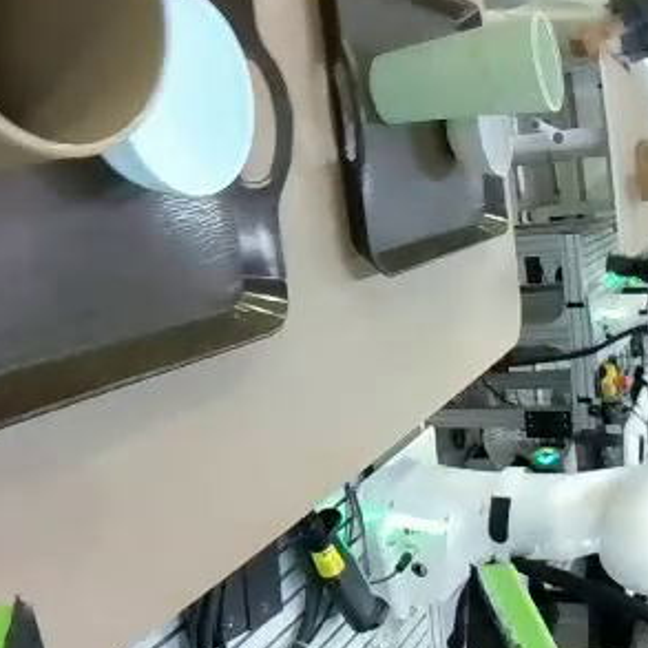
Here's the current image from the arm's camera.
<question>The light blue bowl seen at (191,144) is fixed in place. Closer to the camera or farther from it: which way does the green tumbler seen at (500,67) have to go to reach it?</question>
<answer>closer</answer>
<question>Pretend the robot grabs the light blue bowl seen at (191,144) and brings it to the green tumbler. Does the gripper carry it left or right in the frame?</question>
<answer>right</answer>
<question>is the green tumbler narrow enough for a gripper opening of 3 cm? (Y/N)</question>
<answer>N</answer>
